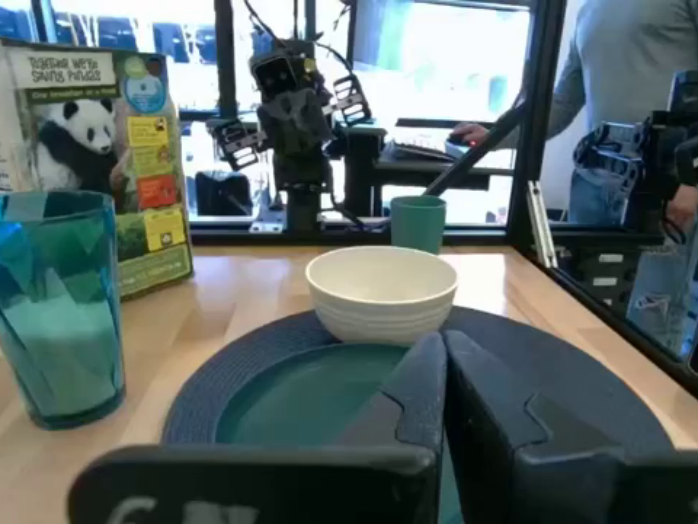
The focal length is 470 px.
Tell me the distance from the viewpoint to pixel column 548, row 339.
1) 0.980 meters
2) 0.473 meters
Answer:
2
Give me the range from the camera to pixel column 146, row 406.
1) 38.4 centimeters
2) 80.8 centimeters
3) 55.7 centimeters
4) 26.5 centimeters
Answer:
1
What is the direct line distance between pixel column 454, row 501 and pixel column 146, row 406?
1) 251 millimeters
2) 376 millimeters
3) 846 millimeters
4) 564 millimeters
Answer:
1
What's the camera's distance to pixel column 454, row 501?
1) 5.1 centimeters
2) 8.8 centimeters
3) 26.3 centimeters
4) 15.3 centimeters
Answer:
3
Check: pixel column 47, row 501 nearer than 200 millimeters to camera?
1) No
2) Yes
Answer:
1
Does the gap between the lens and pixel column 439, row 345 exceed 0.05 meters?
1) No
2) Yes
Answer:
2
